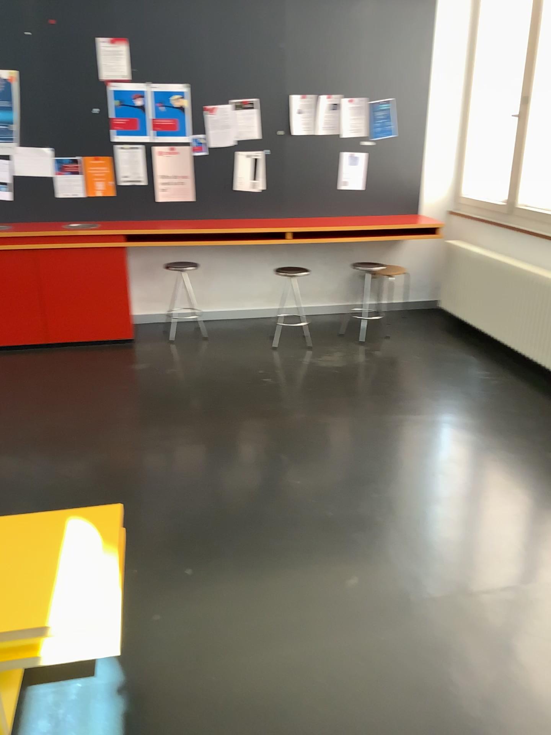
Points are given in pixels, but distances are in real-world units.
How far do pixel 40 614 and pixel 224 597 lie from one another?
794 mm

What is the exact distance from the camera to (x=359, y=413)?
3652 mm

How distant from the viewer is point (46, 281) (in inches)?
182

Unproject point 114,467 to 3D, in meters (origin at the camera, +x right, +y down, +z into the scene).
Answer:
(-0.80, 0.54, 3.06)

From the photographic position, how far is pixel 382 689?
1837 millimetres

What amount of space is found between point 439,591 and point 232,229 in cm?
328

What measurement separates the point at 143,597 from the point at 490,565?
132 centimetres

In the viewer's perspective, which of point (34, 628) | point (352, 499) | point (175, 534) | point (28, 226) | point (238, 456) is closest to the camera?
point (34, 628)

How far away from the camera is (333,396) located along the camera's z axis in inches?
153

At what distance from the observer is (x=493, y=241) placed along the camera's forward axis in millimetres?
4848

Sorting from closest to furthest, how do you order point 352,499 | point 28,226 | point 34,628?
point 34,628 → point 352,499 → point 28,226

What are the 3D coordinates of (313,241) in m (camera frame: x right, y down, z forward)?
(0.31, -0.95, 4.94)

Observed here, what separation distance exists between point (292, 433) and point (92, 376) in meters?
1.59

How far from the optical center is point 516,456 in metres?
3.18

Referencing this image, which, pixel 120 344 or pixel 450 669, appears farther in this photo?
pixel 120 344

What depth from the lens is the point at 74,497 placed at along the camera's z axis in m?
2.80

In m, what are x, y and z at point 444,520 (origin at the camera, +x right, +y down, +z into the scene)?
(0.74, 0.69, 2.64)

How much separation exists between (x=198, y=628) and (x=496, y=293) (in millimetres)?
3491

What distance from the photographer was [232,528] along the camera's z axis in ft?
8.52

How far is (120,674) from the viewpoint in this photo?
1.89m

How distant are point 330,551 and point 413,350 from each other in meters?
2.56

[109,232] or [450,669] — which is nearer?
[450,669]
